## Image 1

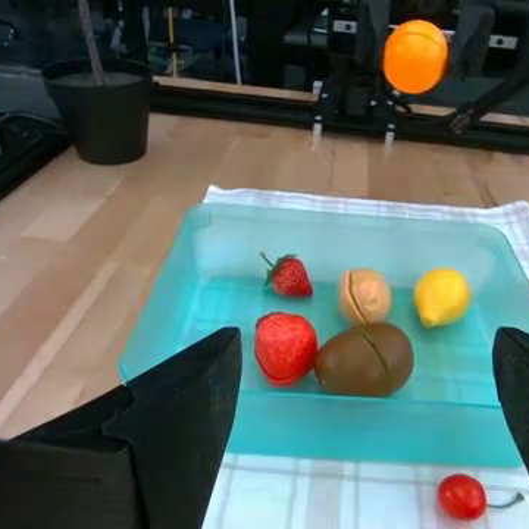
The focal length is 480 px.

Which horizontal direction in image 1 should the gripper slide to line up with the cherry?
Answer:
right
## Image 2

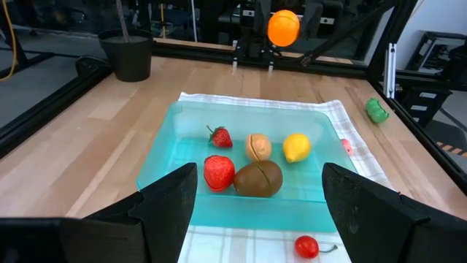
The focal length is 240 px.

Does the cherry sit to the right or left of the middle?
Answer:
right
